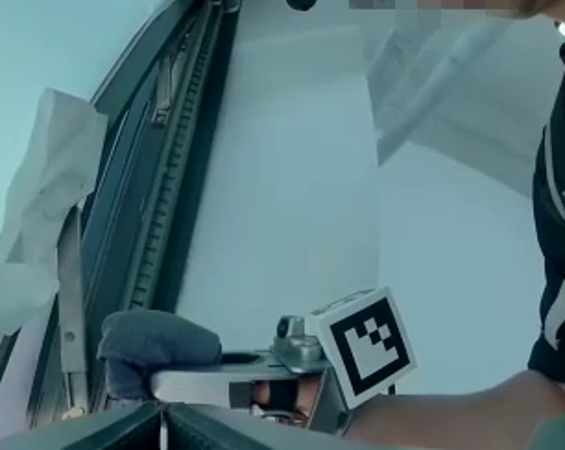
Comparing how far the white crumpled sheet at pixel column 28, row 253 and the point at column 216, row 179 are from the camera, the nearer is the white crumpled sheet at pixel column 28, row 253.
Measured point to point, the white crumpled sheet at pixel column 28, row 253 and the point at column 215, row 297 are 219 mm apart.
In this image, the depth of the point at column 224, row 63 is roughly 459 mm.
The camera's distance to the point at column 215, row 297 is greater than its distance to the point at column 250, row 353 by 99 mm.
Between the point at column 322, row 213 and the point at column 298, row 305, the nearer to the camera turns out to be the point at column 298, row 305.
